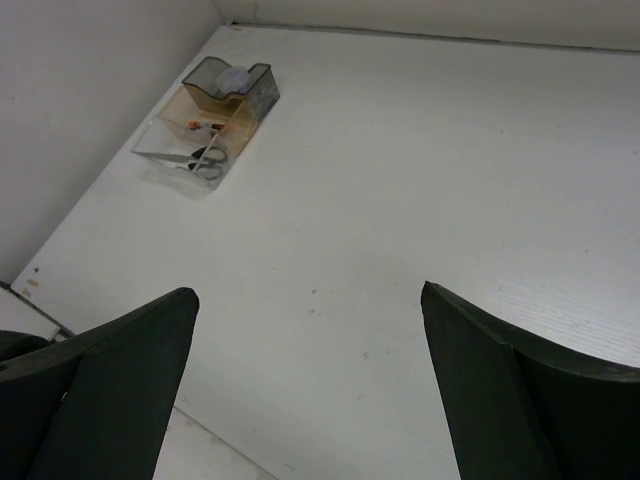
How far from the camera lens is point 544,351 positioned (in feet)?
0.268

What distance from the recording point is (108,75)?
30.24 inches

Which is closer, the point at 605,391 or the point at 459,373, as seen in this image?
the point at 605,391

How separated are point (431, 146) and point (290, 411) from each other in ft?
1.340

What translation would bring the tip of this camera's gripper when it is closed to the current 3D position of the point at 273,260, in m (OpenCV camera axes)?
(-0.063, 0.006, 0.414)

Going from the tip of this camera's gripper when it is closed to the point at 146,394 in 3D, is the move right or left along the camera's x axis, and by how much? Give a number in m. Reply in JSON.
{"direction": "left", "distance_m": 0.043}

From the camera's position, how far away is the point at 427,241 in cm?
51.0

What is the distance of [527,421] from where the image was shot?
0.239 ft

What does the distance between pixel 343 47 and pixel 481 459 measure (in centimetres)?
77.2

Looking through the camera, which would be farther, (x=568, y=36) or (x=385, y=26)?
(x=385, y=26)

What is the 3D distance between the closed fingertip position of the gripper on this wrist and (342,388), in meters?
0.341

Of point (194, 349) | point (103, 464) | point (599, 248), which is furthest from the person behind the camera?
point (194, 349)

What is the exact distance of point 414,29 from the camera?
27.91 inches

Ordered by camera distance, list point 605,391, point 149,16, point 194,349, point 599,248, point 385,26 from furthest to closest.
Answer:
point 149,16 > point 385,26 > point 194,349 > point 599,248 > point 605,391

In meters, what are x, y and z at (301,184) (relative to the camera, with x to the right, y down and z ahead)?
(-0.031, -0.091, 0.614)

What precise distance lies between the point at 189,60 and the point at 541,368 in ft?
3.308

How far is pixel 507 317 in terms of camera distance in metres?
0.439

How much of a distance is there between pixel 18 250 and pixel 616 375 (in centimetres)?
90.2

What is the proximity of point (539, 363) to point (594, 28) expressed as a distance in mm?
691

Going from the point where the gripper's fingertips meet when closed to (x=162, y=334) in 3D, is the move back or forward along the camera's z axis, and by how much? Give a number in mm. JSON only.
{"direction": "back", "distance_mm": 31}

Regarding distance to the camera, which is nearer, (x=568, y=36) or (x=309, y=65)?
(x=568, y=36)

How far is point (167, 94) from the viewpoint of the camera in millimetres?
841

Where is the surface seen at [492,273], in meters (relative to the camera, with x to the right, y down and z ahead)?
(0.202, 0.036, 0.467)

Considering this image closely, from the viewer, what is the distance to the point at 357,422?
0.433 metres

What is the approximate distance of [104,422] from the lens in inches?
3.42

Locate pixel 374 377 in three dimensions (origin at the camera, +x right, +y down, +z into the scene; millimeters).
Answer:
(60, 153, 450)

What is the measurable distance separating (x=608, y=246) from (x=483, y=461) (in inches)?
17.90
